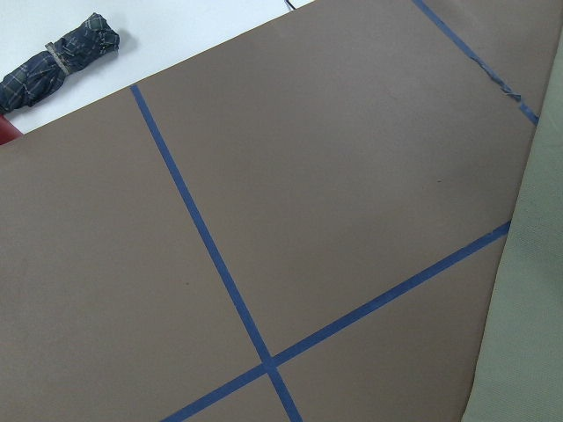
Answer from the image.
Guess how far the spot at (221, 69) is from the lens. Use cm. In this image, the depth of the spot at (221, 69) is roughly 54.5 cm.
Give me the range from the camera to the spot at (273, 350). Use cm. The spot at (273, 350) has a depth from the camera of 40.2 cm.
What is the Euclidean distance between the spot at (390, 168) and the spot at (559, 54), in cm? The 3D distance between the spot at (390, 168) and the spot at (559, 54) comes to 27.3 cm.
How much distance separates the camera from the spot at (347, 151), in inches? Seen from the camera, the spot at (347, 151) lies at a depth of 19.0 in.
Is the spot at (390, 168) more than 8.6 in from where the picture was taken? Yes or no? Yes.
